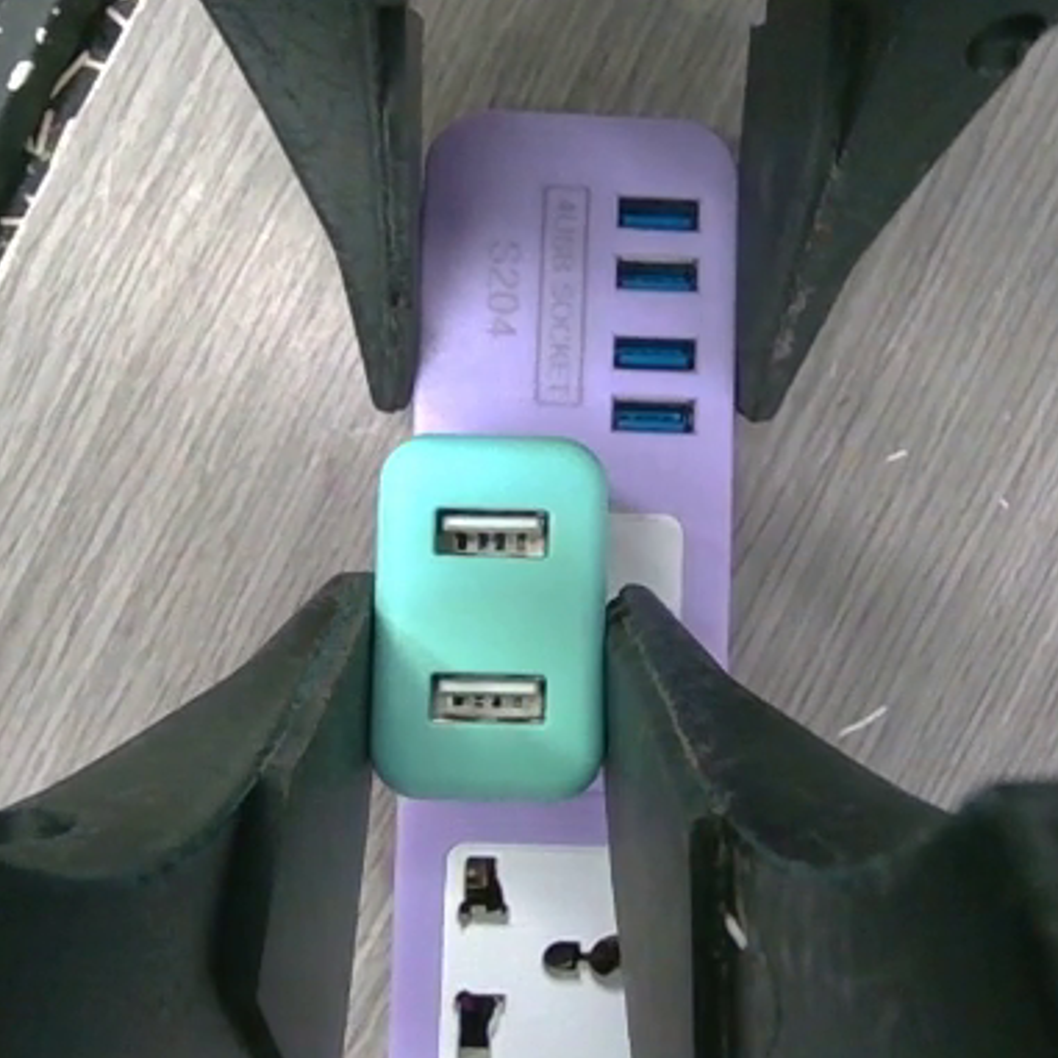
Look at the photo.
- Whats the length of the teal boxy USB plug seen at [492, 504]
[millimeters] A rough figure will do. Tell me briefly.
- close to 39 mm
- closer to camera: the teal boxy USB plug seen at [492, 504] or the purple power strip seen at [534, 176]? Tell me briefly.
- That would be the teal boxy USB plug.
- Can you estimate how wide the teal boxy USB plug seen at [492, 504] actually is? [millimeters] A rough figure will do. Tell me briefly.
- Just about 25 mm.
- Tell me the distance between the teal boxy USB plug seen at [492, 504] and the purple power strip seen at [534, 176]. [millimeters] A rough figure will do. Tell me briefly.
- Approximately 69 mm.
